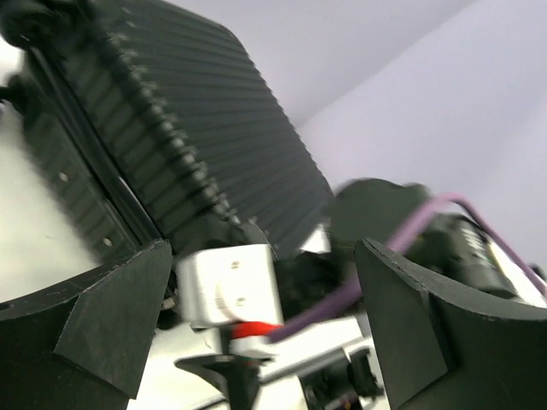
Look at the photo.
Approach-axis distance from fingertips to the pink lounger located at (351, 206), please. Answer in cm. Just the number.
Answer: Not in the image.
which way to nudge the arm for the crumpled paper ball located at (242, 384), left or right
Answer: Crumpled paper ball not found.
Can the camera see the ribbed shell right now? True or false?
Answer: True.
